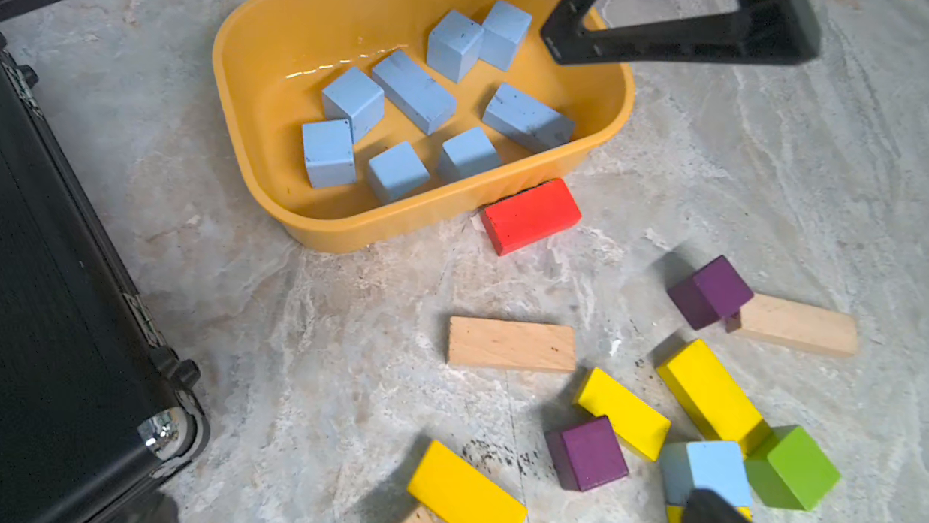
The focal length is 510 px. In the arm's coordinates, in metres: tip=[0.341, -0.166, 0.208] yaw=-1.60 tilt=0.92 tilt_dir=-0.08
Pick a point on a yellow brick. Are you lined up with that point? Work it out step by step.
Yellow brick: pixel (448, 485)
Going straight down, the gripper lands at: (401, 488)
Error right in the picture ≈ 0.025 m
Error up in the picture ≈ 0.001 m
Picture right, in the arm's axes = (cos(yaw), sin(yaw)) = (cos(-1.60), sin(-1.60)) = (-0.029, -1.000)
Picture up, in the arm's axes = (-sin(yaw), cos(yaw)) = (1.000, -0.029)
Move = error right × picture right + error up × picture up = 0.025 × (-0.029, -1.000) + 0.001 × (1.000, -0.029) = (0.000, -0.025) m
Target = tip + move = (0.341, -0.166) + (0.000, -0.025) = (0.341, -0.191) m
Length of the move = √(0.000² + (-0.025)²) = 0.025 m
Lined up (within 0.02 m)? 0.025 ≥ 0.02, so no
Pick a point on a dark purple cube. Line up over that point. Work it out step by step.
Dark purple cube: pixel (589, 460)
Going straight down, the gripper lands at: (401, 488)
Error right in the picture ≈ 0.097 m
Error up in the picture ≈ 0.012 m
Picture right, in the arm's axes = (cos(yaw), sin(yaw)) = (cos(-1.60), sin(-1.60)) = (-0.029, -1.000)
Picture up, in the arm's axes = (-sin(yaw), cos(yaw)) = (1.000, -0.029)
Move = error right × picture right + error up × picture up = 0.097 × (-0.029, -1.000) + 0.012 × (1.000, -0.029) = (0.009, -0.097) m
Target = tip + move = (0.341, -0.166) + (0.009, -0.097) = (0.350, -0.263) m
Length of the move = √(0.009² + (-0.097)²) = 0.097 m
Lined up to begin with (within 0.02 m)? 0.097 ≥ 0.02, so no
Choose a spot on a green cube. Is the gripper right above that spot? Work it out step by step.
Green cube: pixel (794, 476)
Going straight down, the gripper lands at: (401, 488)
Error right in the picture ≈ 0.208 m
Error up in the picture ≈ 0.005 m
Picture right, in the arm's axes = (cos(yaw), sin(yaw)) = (cos(-1.60), sin(-1.60)) = (-0.029, -1.000)
Picture up, in the arm's axes = (-sin(yaw), cos(yaw)) = (1.000, -0.029)
Move = error right × picture right + error up × picture up = 0.208 × (-0.029, -1.000) + 0.005 × (1.000, -0.029) = (-0.001, -0.208) m
Target = tip + move = (0.341, -0.166) + (-0.001, -0.208) = (0.340, -0.374) m
Length of the move = √((-0.001)² + (-0.208)²) = 0.208 m
Lined up (within 0.02 m)? 0.208 ≥ 0.02, so no
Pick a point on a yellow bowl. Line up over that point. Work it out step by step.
Yellow bowl: pixel (318, 28)
Going straight down, the gripper lands at: (401, 488)
Error right in the picture ≈ -0.065 m
Error up in the picture ≈ 0.269 m
Picture right, in the arm's axes = (cos(yaw), sin(yaw)) = (cos(-1.60), sin(-1.60)) = (-0.029, -1.000)
Picture up, in the arm's axes = (-sin(yaw), cos(yaw)) = (1.000, -0.029)
Move = error right × picture right + error up × picture up = -0.065 × (-0.029, -1.000) + 0.269 × (1.000, -0.029) = (0.271, 0.057) m
Target = tip + move = (0.341, -0.166) + (0.271, 0.057) = (0.612, -0.109) m
Length of the move = √(0.271² + 0.057²) = 0.277 m
Lined up to begin with (within 0.02 m)? 0.277 ≥ 0.02, so no
